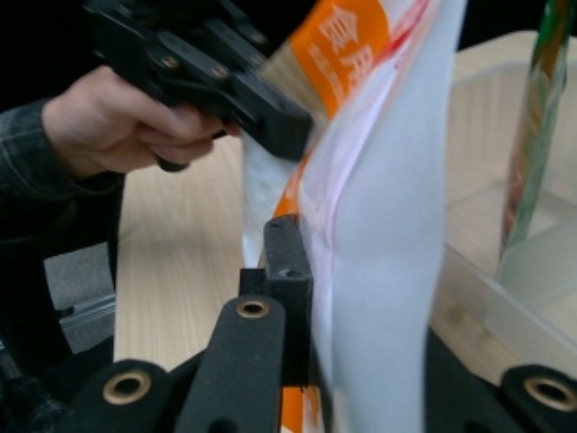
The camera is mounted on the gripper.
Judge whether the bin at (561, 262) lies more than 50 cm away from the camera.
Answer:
no
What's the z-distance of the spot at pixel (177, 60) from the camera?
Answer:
around 17.4 cm
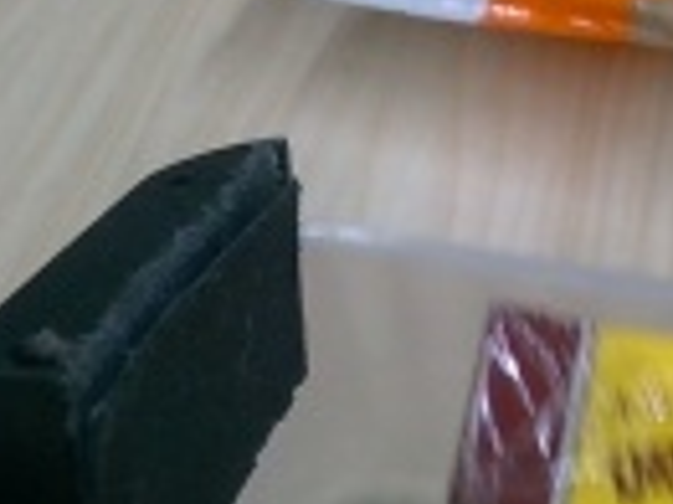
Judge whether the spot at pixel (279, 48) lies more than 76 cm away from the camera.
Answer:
no
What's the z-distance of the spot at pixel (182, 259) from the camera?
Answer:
around 8.2 cm
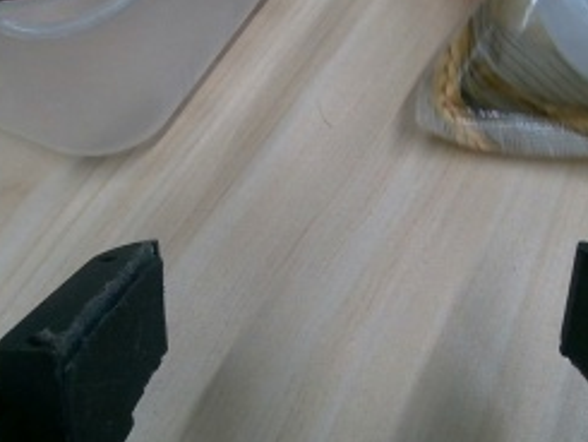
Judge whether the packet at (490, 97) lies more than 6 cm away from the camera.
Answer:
yes
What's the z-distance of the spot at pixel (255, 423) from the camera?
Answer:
around 11.6 cm
